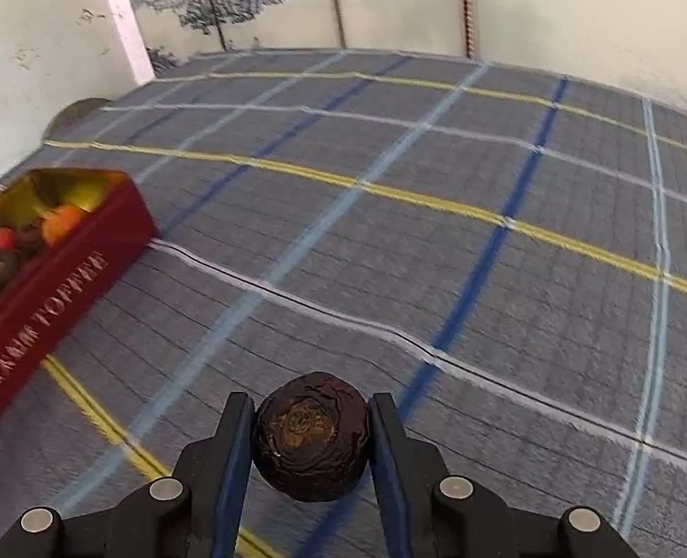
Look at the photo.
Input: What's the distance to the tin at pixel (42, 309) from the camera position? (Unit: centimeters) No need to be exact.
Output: Depth: 21 centimeters.
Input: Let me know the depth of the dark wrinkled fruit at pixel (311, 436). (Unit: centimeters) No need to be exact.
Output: The camera is 10 centimeters from the dark wrinkled fruit at pixel (311, 436).
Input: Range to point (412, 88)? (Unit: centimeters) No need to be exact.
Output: I'd say 44 centimeters.
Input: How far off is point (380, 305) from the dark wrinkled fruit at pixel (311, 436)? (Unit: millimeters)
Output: Around 120 millimeters.
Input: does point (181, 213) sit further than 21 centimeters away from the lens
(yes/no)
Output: yes
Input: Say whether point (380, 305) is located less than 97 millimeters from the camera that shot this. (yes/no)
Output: no
